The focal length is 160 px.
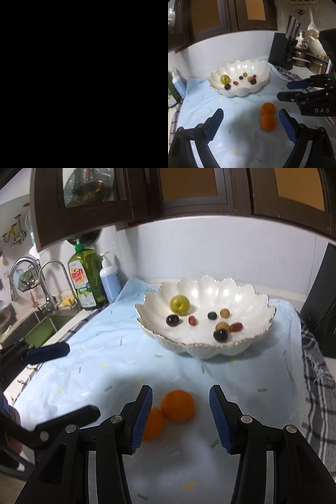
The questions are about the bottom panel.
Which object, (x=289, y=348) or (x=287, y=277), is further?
(x=287, y=277)

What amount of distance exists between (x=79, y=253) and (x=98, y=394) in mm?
449

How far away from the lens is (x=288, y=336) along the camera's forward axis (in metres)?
0.270

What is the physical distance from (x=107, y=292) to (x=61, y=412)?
40.8 cm

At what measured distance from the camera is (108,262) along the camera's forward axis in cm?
46.6

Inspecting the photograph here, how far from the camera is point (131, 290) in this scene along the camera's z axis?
0.518 m

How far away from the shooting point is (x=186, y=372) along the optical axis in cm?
25.4

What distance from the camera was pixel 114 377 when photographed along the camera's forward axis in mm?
269

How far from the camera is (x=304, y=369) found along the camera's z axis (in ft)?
0.689

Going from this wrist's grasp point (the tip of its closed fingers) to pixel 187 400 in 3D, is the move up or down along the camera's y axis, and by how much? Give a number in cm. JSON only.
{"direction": "down", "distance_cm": 3.5}

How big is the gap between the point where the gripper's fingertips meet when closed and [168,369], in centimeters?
14.0

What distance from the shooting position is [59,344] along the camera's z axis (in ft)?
0.487

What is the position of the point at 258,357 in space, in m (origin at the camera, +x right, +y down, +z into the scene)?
(0.161, 0.037, 0.249)

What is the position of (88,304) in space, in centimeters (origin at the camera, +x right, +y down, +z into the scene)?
(-29.1, -11.6, 52.2)

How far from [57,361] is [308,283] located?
2.285ft

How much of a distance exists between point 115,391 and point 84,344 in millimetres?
186

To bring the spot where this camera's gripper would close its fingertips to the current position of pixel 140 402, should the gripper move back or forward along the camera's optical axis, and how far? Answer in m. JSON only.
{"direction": "back", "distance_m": 0.032}

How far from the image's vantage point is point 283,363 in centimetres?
22.6

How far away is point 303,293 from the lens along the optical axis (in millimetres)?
319

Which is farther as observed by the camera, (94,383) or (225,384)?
(94,383)

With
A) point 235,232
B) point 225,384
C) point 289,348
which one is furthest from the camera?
point 235,232

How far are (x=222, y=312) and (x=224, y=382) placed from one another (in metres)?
0.179

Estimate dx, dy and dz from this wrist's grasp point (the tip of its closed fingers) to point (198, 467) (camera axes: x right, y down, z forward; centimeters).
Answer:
(2.1, 10.8, 1.0)

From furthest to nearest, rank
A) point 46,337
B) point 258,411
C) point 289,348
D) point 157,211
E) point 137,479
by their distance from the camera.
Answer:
1. point 46,337
2. point 157,211
3. point 289,348
4. point 258,411
5. point 137,479

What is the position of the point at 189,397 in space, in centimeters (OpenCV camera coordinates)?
(2.6, 7.8, 19.0)

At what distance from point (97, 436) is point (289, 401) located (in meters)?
0.237

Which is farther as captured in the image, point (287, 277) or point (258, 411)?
point (287, 277)
